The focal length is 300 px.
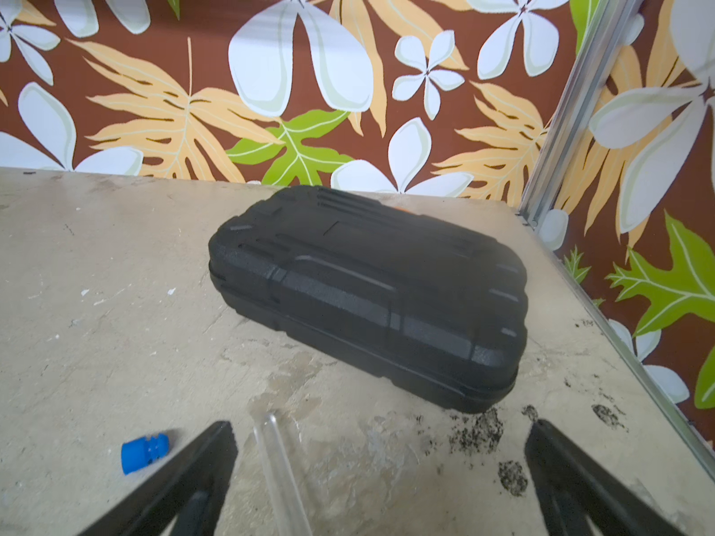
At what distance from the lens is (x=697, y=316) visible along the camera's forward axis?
0.254m

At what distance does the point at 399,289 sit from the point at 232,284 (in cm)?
13.0

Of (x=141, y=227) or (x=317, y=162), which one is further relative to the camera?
(x=317, y=162)

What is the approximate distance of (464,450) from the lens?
193mm

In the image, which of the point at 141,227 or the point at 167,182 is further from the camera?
the point at 167,182

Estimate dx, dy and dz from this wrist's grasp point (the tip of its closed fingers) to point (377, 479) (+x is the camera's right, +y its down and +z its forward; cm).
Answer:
(0.5, 6.8, 8.5)

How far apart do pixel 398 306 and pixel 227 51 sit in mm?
389

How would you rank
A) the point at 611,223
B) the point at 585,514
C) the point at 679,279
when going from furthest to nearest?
the point at 611,223, the point at 679,279, the point at 585,514

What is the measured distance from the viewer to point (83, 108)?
43.4 cm

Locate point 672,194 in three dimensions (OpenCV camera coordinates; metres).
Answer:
(0.318, -0.069, 0.279)

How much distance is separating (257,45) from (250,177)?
166 millimetres

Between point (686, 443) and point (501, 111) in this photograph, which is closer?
point (686, 443)

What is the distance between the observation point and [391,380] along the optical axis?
0.214 metres

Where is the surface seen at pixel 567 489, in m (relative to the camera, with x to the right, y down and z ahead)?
(0.054, 0.053, 0.073)

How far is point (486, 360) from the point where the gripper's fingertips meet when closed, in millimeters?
103

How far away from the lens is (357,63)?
0.392 meters

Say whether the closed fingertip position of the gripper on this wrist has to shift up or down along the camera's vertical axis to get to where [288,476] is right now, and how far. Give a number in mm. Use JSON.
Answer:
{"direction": "down", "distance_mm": 65}

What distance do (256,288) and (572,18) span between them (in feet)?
1.566

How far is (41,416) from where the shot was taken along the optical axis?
20.5cm

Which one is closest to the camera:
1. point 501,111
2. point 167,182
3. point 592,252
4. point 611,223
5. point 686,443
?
point 686,443

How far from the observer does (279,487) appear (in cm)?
17.7

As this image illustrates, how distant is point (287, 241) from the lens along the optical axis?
0.240 meters

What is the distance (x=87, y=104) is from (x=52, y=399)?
0.394m

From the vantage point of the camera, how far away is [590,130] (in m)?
0.393

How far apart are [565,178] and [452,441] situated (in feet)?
1.393

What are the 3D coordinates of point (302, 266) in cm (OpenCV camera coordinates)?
(-3.8, -0.1, 21.9)

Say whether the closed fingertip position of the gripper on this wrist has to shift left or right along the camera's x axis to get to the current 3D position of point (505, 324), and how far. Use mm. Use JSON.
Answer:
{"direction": "right", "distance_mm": 86}
